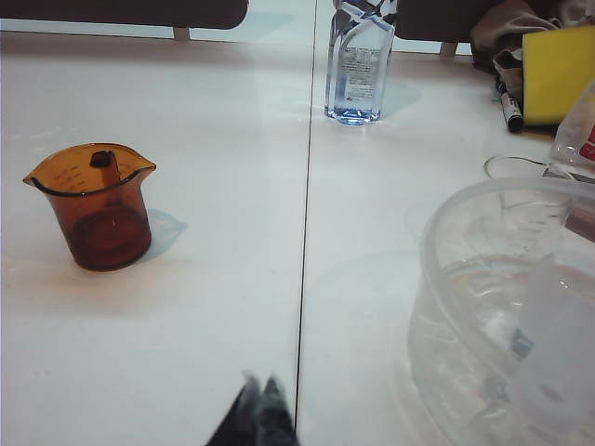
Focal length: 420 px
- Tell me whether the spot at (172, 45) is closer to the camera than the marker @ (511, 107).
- no
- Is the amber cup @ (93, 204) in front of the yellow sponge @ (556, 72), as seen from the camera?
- yes
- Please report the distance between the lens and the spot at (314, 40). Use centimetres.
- 65.1 centimetres
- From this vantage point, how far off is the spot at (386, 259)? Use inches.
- 11.3 inches
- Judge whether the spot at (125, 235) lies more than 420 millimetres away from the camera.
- no
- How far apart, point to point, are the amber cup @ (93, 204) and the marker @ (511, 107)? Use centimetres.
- 41.4 centimetres
